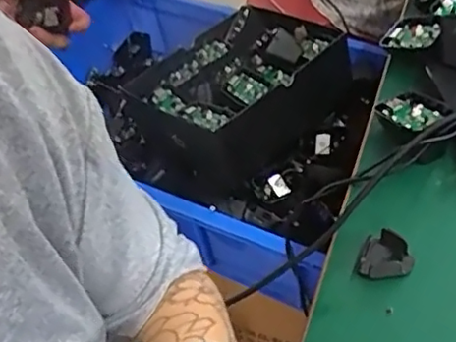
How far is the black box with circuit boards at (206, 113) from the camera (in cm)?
81.3
